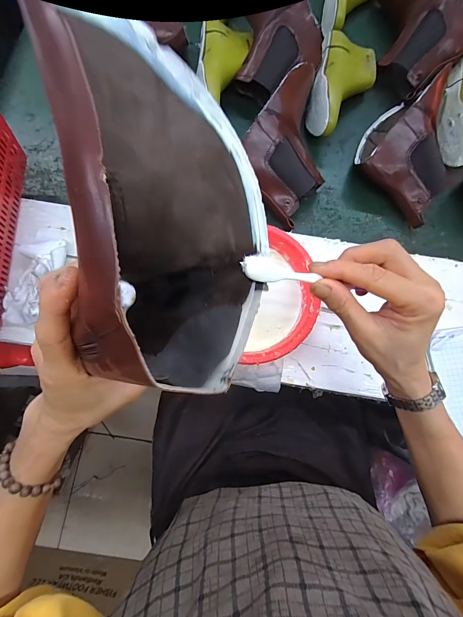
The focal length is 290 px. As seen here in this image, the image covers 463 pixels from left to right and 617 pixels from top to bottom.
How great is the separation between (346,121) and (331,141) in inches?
2.38

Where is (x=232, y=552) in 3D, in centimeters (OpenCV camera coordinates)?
(0.1, 17.5, 21.0)

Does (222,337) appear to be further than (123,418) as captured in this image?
No

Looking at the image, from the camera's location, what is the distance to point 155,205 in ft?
0.622

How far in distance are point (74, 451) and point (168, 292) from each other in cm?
112.9

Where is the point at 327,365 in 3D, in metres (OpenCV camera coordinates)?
(0.149, 0.088, 0.456)

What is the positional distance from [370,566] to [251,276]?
20.9cm

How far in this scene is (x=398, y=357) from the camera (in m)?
0.243

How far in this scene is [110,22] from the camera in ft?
0.508

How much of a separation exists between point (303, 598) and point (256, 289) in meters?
0.190

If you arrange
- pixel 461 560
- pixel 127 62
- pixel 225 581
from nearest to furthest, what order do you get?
pixel 127 62 < pixel 225 581 < pixel 461 560

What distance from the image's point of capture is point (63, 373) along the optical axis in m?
0.200

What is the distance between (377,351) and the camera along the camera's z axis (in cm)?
24.4

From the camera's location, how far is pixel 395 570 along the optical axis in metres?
0.190

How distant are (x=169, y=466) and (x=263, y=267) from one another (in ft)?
1.234

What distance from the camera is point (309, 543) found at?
212mm

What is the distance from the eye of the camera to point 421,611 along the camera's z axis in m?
0.165

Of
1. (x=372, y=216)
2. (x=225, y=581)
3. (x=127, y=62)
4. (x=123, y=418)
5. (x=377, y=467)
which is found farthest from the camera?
(x=123, y=418)

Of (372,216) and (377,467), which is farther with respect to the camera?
(377,467)

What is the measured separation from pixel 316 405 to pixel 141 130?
47.1 centimetres

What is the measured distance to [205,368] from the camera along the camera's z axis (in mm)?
219

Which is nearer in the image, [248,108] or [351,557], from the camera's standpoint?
[351,557]

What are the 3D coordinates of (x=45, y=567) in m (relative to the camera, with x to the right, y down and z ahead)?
(-0.592, 0.826, 0.936)
